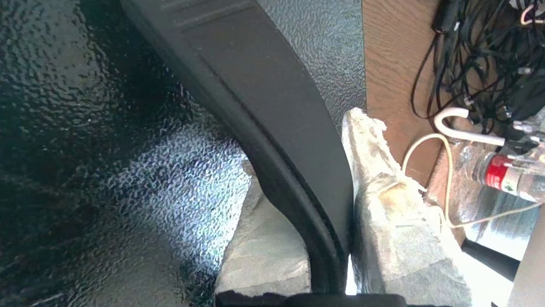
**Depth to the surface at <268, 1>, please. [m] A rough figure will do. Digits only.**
0.21

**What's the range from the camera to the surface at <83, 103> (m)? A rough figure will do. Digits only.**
0.17

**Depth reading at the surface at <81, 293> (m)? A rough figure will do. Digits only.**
0.19

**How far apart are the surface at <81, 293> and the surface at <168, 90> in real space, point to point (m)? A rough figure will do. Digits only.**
0.11

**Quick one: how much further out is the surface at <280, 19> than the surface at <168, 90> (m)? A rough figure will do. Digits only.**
0.04

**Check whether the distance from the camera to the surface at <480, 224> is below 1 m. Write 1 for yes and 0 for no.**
1

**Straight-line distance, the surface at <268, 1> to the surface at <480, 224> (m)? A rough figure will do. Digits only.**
0.76

